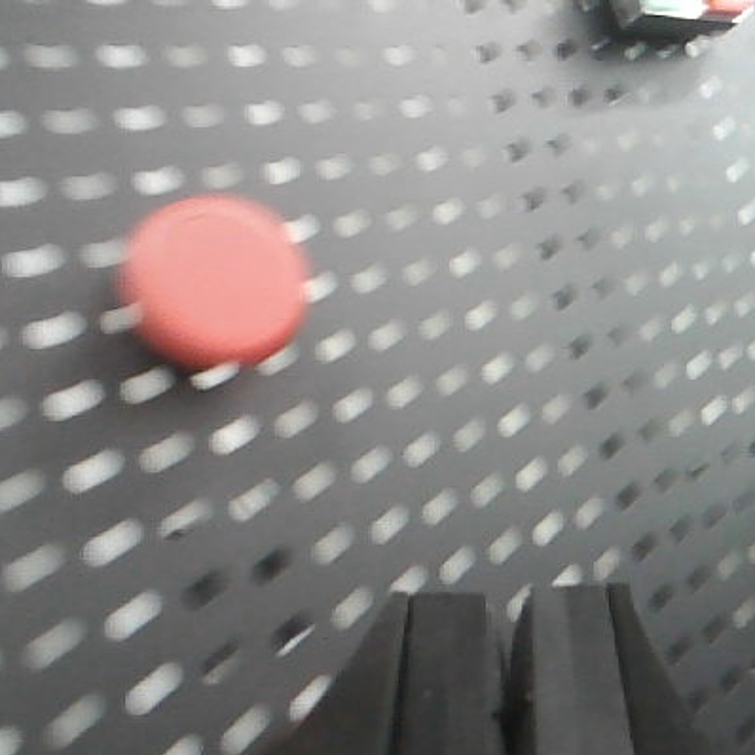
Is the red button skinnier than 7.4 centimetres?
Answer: yes
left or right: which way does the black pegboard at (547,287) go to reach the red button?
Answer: left
